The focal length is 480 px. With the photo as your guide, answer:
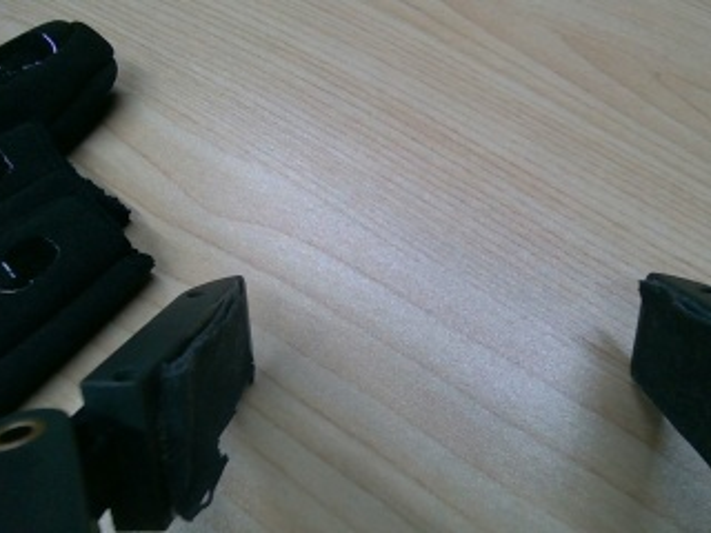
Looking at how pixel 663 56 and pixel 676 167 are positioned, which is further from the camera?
pixel 663 56

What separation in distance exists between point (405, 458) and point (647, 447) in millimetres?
49

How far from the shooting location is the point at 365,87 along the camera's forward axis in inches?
5.70

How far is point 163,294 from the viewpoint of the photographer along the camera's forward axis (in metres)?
0.116

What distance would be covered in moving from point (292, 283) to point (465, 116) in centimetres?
7.0

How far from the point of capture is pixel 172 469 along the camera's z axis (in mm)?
63

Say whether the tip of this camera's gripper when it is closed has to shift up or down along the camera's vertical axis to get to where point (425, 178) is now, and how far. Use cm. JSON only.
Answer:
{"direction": "up", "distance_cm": 3.0}

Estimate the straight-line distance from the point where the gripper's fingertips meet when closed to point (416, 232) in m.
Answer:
0.018

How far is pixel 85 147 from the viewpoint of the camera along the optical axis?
141mm

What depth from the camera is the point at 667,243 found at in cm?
11.3

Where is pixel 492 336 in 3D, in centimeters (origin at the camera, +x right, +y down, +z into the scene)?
(3.1, 1.6, 10.5)

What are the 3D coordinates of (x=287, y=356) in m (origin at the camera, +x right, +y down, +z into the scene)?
(-0.014, 0.020, 0.107)

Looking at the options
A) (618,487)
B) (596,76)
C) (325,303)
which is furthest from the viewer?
(596,76)

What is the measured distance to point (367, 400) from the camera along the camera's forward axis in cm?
10.1

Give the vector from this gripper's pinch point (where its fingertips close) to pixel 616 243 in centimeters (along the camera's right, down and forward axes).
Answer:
(4.6, -1.2, 0.3)

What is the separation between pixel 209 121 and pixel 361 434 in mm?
98

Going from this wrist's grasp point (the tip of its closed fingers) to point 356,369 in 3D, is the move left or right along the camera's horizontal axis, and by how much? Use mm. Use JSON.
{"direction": "left", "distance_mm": 19}

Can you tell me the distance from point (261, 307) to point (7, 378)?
0.165 feet

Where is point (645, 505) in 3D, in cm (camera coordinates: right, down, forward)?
(5.6, 4.6, 8.8)

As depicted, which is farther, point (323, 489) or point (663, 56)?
point (663, 56)

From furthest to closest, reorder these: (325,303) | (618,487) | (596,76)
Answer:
(596,76)
(325,303)
(618,487)

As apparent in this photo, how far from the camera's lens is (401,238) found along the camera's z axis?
119mm

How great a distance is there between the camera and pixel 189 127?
14.2cm

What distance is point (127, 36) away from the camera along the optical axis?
0.536ft

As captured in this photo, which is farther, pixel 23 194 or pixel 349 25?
pixel 349 25

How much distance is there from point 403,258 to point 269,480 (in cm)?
5.6

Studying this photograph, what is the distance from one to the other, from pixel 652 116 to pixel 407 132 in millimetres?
72
